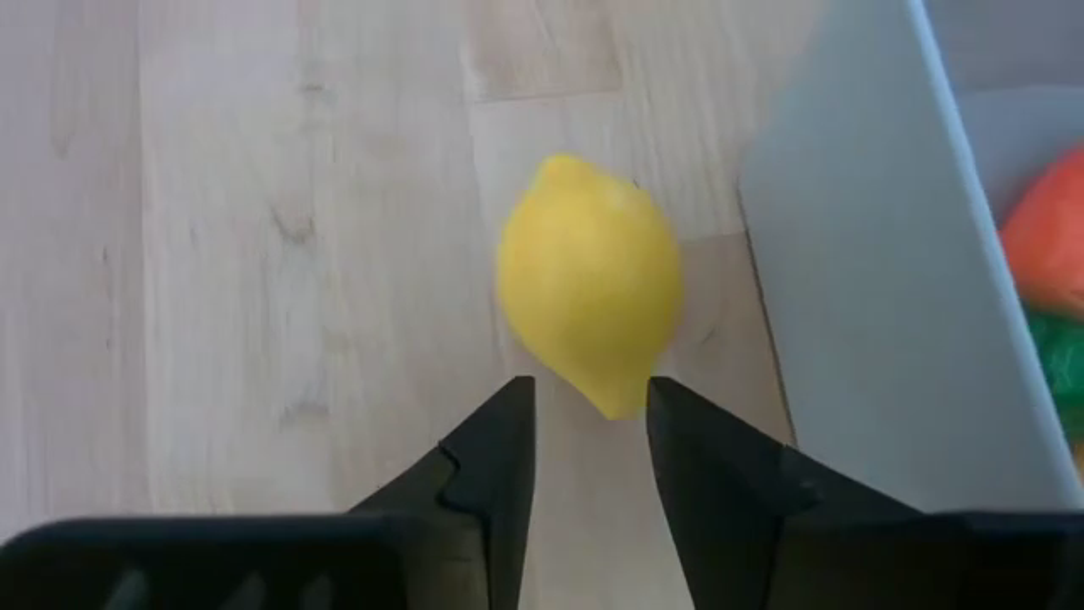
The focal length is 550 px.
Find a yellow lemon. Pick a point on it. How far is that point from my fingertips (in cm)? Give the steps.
Where the fingertips would meet: at (597, 406), depth ≈ 11.0 cm
Yellow lemon: at (588, 255), depth ≈ 11.3 cm
Forward = object depth − fingertip depth = 11.3 − 11.0 = 0.3 cm
Right of the fingertips ≈ -0.1 cm
Down from the fingertips ≈ -3.1 cm
Distance = √(forward² + right² + down²) = √(0.3² + (-0.1)² + (-3.1)²) = 3.1 cm
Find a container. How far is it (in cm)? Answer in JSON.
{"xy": [927, 110], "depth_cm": 7.9}
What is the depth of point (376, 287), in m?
0.149
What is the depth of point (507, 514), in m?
0.072
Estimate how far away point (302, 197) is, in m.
0.152
